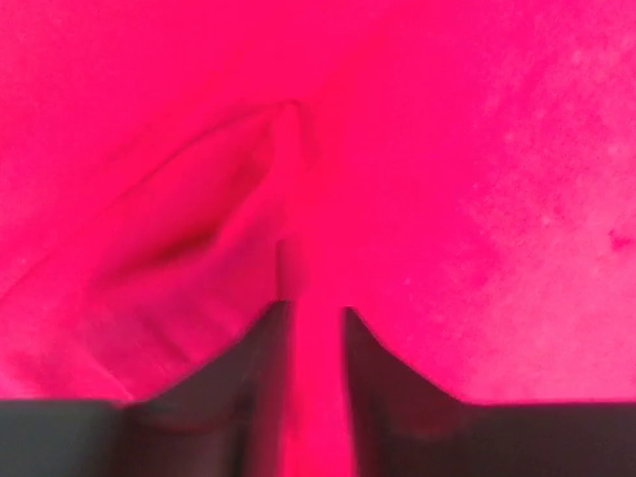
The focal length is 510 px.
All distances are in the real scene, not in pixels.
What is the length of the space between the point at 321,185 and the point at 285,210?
1.4cm

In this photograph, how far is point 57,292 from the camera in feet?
0.547

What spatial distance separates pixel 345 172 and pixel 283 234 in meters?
0.028

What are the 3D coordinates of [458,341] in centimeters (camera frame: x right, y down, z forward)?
(5.2, 3.9, 18.8)

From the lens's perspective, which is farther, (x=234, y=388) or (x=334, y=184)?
(x=334, y=184)

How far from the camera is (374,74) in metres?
0.136

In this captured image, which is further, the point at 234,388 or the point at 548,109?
the point at 548,109

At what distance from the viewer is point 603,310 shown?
0.599 feet

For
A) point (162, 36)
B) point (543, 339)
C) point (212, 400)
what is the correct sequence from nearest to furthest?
1. point (212, 400)
2. point (162, 36)
3. point (543, 339)

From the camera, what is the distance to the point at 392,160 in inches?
5.87

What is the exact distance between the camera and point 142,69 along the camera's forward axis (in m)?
0.132

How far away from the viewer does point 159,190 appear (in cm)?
15.0

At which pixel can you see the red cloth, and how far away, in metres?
(495,131), 0.146 metres

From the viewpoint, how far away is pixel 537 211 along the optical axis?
16.0cm

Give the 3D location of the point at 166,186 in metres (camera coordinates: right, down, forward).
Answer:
(-0.045, -0.015, 0.149)

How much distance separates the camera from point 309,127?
142 millimetres

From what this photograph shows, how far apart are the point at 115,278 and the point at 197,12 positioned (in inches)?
3.39

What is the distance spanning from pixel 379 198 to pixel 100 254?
0.089m
